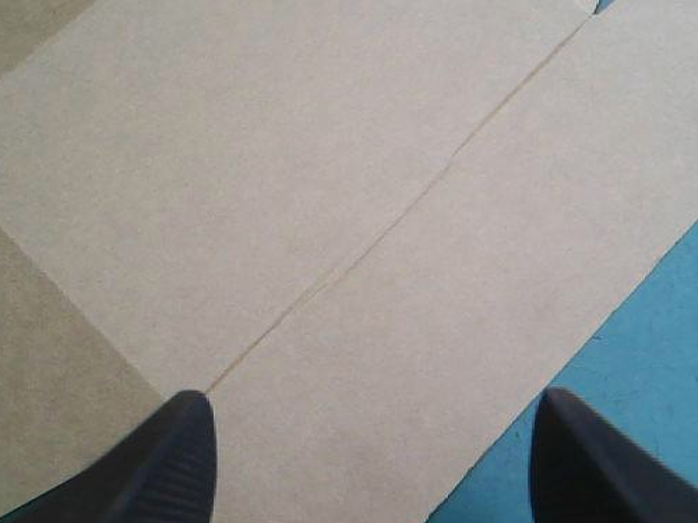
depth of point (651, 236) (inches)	11.7
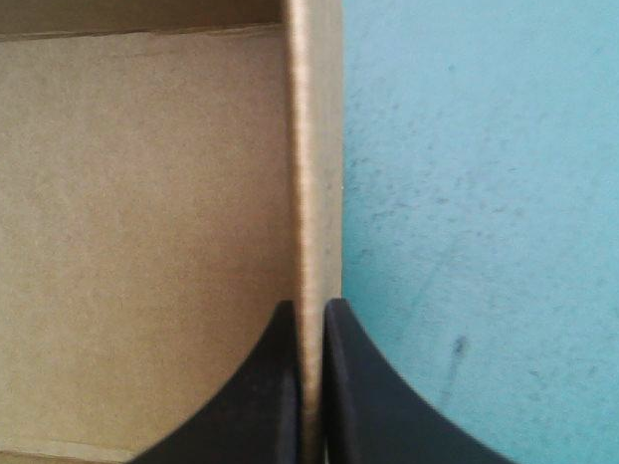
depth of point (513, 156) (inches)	10.3
